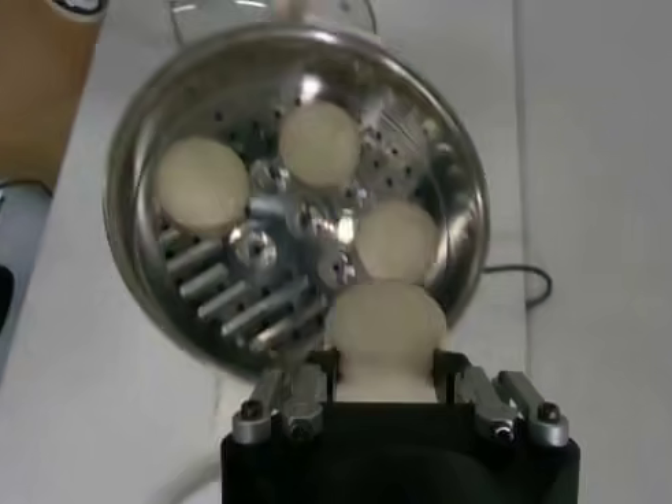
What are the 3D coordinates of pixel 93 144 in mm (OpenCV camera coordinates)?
(-283, -126, 542)

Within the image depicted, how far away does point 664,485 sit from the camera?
55.9 cm

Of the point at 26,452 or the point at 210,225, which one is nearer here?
the point at 210,225

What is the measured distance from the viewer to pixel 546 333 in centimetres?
57.9

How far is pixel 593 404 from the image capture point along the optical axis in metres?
0.568

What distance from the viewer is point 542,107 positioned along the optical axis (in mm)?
676

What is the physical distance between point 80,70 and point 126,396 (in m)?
1.099

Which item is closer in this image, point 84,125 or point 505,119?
point 84,125

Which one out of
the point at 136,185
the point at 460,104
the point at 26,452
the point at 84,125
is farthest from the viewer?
the point at 460,104

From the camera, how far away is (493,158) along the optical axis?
648 mm

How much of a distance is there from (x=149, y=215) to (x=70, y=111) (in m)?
1.055

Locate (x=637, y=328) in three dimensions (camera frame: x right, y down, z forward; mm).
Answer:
(434, 110, 615)

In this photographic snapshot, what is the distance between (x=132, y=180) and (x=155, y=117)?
0.175ft

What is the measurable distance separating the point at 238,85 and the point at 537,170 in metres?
0.454

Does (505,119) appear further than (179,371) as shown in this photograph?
Yes

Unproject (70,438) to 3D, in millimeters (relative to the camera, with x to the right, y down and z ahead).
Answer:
(-263, 186, 458)

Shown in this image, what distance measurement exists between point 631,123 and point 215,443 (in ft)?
2.552

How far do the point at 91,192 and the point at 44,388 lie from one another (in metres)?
0.214

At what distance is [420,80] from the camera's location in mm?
390

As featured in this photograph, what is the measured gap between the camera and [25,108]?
1188 millimetres

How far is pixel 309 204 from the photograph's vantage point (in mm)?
413

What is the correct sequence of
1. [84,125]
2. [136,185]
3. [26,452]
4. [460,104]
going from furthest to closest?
1. [460,104]
2. [84,125]
3. [26,452]
4. [136,185]

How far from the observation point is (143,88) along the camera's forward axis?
338 millimetres
